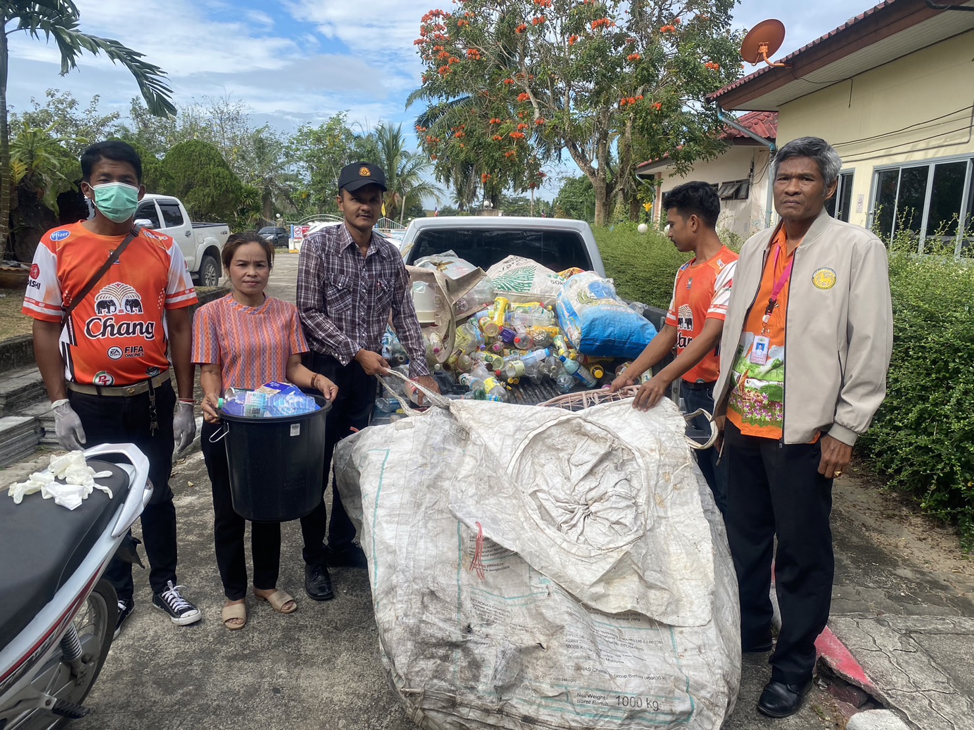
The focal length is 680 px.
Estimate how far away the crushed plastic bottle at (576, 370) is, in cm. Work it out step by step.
Opposite edges: (559, 357), (596, 384)
Physical size ≈ 26.7 cm
Size in pixels = sqrt((596 - 559)^2 + (384 - 357)^2) = 46 px
Depth = focal length * physical size / size in pixels = 680 * 26.7 / 46 = 394.7 cm
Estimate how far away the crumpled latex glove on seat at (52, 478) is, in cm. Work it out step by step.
Opposite edges: (11, 497), (111, 471)
Physical size ≈ 34.8 cm
Size in pixels = sqrt((111 - 11)^2 + (497 - 471)^2) = 103 px
Depth = focal length * physical size / size in pixels = 680 * 34.8 / 103 = 229.7 cm
